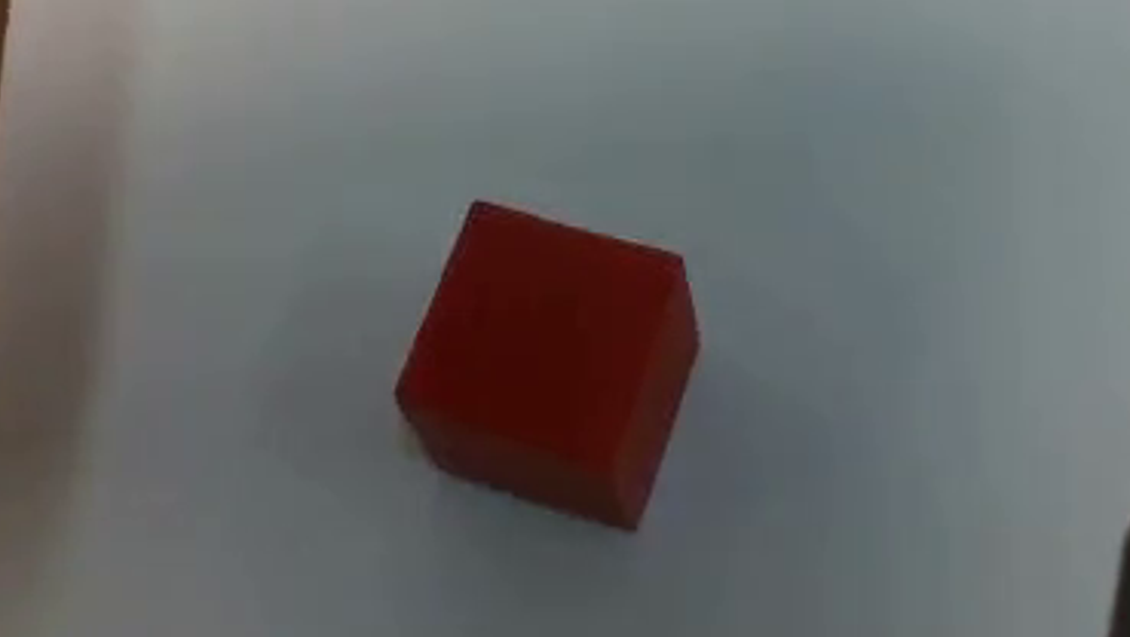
I need the width of the cube.
[a] 0.063 m
[b] 0.036 m
a
Report the depth value at the cube.
[a] 0.710 m
[b] 0.119 m
[c] 0.391 m
[d] 0.215 m
c
